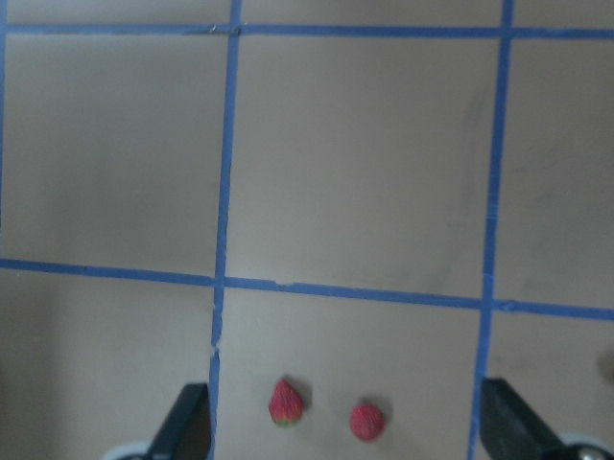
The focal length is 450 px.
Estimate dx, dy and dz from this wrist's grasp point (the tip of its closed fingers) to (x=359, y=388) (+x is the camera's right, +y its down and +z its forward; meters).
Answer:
(0.035, 0.088, 0.252)

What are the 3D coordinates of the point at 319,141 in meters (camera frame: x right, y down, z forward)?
(0.011, -0.083, 0.410)

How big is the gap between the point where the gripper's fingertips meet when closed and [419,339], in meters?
0.263

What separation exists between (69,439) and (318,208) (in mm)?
342

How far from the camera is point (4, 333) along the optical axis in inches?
17.85

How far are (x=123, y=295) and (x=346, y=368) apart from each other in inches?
8.97

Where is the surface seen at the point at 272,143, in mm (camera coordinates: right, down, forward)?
(-33, -82, 415)

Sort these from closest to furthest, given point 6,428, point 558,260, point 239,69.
1. point 558,260
2. point 239,69
3. point 6,428

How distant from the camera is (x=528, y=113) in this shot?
1.273ft

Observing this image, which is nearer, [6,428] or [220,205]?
[220,205]

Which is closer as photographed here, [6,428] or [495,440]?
[495,440]

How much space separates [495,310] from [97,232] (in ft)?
1.256

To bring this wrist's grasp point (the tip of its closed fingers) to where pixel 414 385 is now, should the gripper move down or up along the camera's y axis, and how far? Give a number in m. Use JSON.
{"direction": "down", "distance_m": 0.083}

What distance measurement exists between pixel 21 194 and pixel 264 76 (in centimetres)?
27.2

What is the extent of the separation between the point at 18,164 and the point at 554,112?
0.510 meters

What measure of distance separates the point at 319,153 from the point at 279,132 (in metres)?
0.043

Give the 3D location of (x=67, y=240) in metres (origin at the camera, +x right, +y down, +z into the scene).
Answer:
(-0.239, 0.009, 0.442)

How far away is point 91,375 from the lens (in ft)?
1.451

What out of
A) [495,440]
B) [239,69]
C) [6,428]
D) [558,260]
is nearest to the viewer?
[495,440]

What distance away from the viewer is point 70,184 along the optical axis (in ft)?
1.446

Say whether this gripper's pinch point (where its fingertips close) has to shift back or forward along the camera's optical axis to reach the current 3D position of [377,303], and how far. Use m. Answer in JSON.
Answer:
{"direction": "forward", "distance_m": 0.248}

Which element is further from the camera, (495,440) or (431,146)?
(431,146)

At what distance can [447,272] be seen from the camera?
0.400 m

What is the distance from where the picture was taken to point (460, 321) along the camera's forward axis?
400 millimetres

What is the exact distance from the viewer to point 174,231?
0.429 metres

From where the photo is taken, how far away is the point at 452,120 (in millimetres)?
396

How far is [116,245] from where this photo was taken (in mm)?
436
